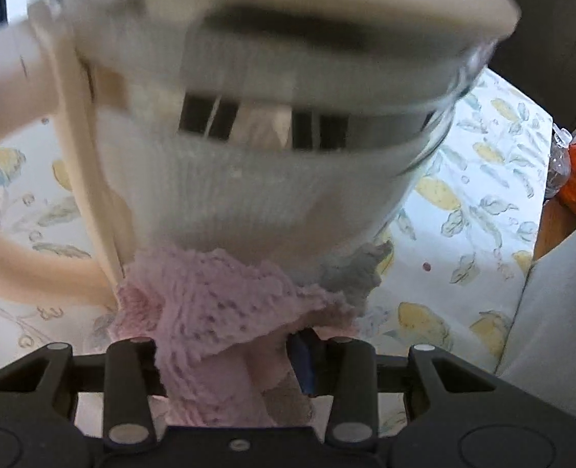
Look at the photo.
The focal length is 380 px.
For the surface at column 518, row 414 versus the surface at column 44, row 220, the deeper object is the surface at column 44, row 220.
The range from the camera to the surface at column 64, row 210 is 21.1 centimetres.
The camera is separated from the surface at column 422, row 383 by 7.8 centimetres.
A straight line from the surface at column 518, row 414 to the surface at column 383, row 322 would be 15.6 centimetres long.
The image puts the surface at column 448, row 171 at a depth of 31.1 centimetres.
The camera is separated from the surface at column 10, row 67 by 6.6 centimetres.
The 3D distance between the surface at column 448, row 171 and the surface at column 64, row 210 comes to 30.0 centimetres.
The surface at column 383, row 322 sits 21.7 centimetres from the camera.
